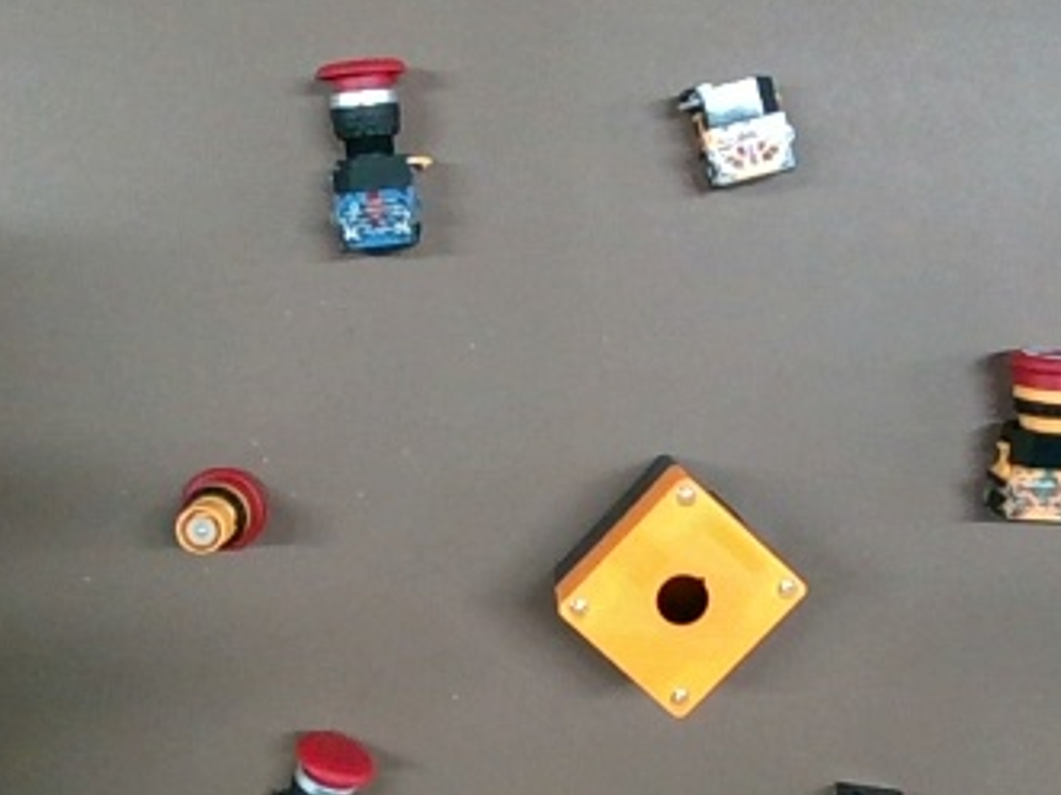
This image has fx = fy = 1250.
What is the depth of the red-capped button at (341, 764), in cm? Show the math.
True size ~ 3.7 cm
Edge pixels: (299, 743), (370, 779)
Size in pixels = sqrt((370 - 299)**2 + (779 - 743)**2) = 80 px
Distance = focal length * true size / size in pixels = 1250 * 3.7 / 80 = 57.8 cm
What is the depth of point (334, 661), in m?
0.580
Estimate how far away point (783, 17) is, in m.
0.533
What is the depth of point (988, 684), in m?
0.585
